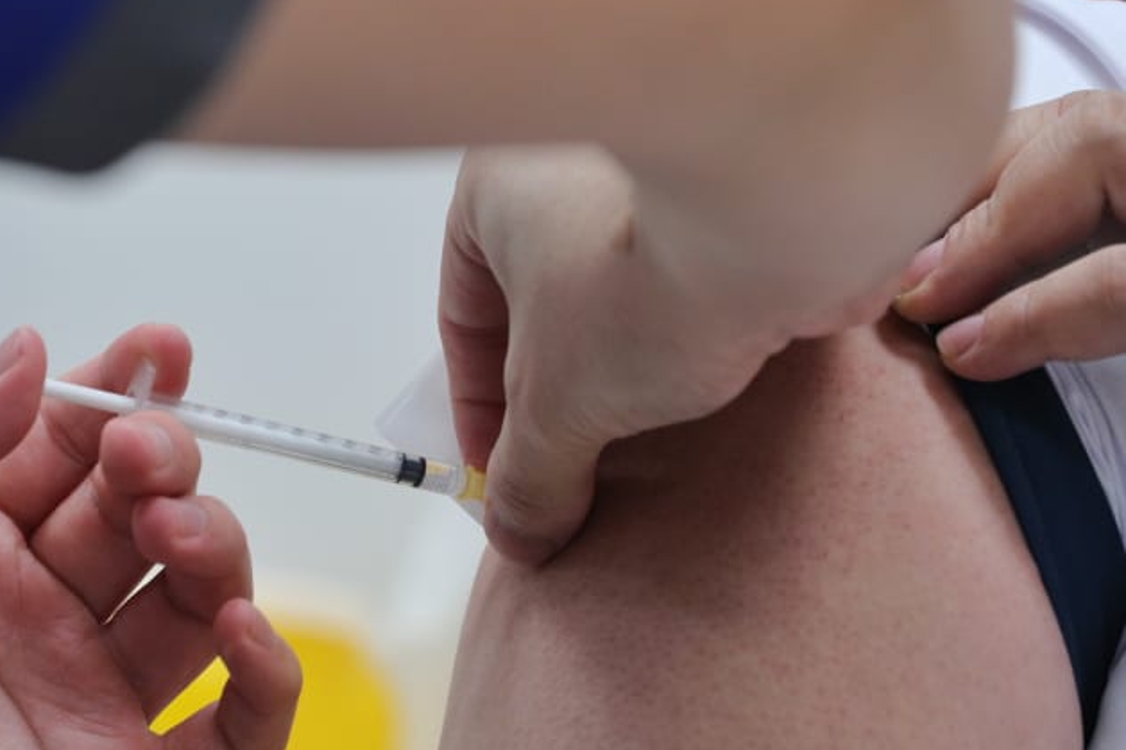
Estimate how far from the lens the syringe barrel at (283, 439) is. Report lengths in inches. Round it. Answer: The camera is 21 in from the syringe barrel at (283, 439).
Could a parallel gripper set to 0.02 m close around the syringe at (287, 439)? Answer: Yes.
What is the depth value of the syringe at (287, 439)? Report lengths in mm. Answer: I'd say 541 mm.
